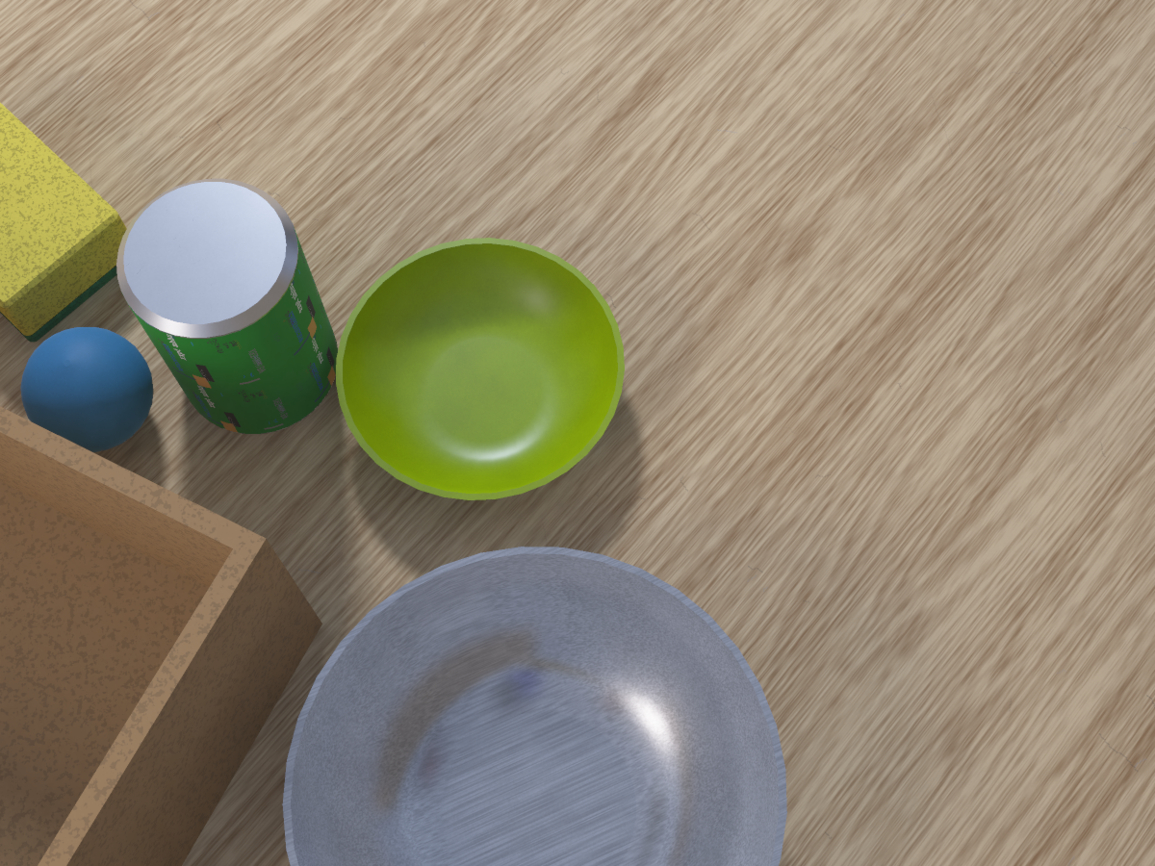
The distance from the camera to the can at (230, 304) is 23.3 inches.
The camera sees the spot at (17, 829) at a depth of 24.4 inches.
The distance between the lens and the bowl at (479, 369) is 27.5 inches.
From the lens, the ball at (88, 387) is about 25.3 inches away.
From where the picture was taken, the spot at (548, 634) is about 24.9 inches away.
The camera sees the spot at (81, 598) at a depth of 25.9 inches.
The camera is separated from the spot at (107, 616) by 25.8 inches.
